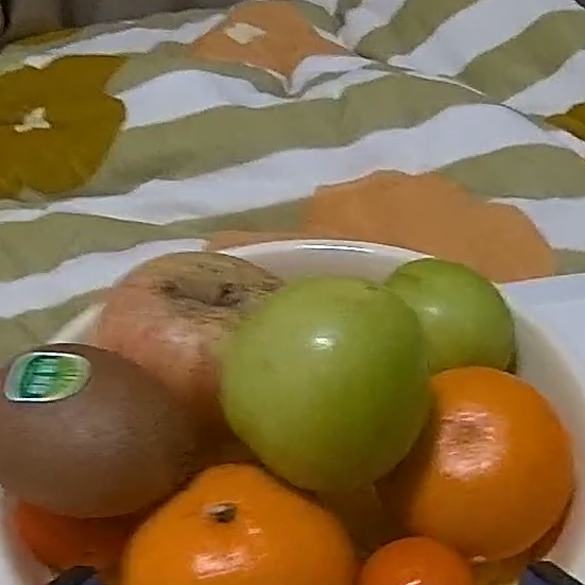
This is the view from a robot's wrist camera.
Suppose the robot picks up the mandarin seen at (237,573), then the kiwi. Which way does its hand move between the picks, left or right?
left

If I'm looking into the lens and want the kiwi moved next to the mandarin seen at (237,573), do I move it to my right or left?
left

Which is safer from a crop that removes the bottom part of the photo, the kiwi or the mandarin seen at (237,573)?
the kiwi

